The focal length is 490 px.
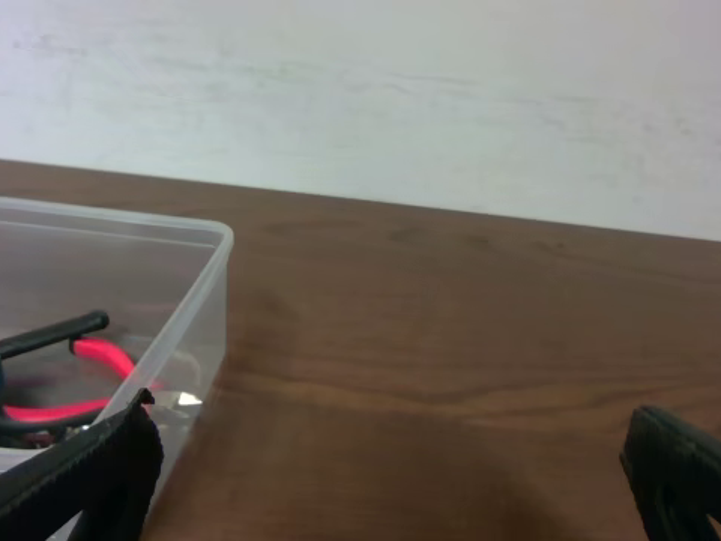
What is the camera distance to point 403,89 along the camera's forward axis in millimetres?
546

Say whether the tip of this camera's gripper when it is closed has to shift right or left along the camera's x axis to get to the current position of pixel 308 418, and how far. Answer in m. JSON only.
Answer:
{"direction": "left", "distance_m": 0.038}

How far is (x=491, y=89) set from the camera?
0.537 meters

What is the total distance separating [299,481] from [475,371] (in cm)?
15.4

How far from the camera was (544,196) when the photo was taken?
1.958 ft

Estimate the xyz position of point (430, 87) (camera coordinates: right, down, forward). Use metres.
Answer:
(0.079, -0.205, 0.542)

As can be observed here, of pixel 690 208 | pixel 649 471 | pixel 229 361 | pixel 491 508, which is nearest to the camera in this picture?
pixel 649 471

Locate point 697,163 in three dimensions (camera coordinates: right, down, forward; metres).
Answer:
(0.404, -0.128, 0.556)

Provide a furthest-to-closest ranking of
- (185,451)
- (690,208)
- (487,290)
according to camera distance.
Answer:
(690,208)
(487,290)
(185,451)

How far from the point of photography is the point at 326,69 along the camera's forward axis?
54.2 cm

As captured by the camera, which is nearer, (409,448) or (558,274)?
(409,448)

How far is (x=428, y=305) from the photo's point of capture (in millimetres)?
433

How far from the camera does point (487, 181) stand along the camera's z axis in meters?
0.595

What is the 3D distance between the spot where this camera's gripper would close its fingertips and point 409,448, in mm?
218

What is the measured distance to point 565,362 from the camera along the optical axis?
0.377 m

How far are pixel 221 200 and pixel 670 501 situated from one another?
0.569 meters

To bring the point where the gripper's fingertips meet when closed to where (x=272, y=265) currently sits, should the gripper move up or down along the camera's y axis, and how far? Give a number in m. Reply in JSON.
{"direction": "up", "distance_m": 0.039}

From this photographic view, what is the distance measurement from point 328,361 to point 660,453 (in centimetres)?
29.3

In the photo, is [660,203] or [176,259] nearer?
[176,259]

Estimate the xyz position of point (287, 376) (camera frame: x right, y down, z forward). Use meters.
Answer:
(-0.051, 0.074, 0.346)

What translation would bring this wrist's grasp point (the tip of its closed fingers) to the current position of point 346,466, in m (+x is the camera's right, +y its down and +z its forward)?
(-0.013, 0.080, 0.191)

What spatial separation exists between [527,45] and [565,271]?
0.801 ft

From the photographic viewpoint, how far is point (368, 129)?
22.63 inches

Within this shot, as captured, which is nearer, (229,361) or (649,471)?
(649,471)

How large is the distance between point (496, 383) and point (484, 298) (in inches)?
4.48

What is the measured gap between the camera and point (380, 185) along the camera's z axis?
0.612 meters

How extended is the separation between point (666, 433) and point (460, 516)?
0.210m
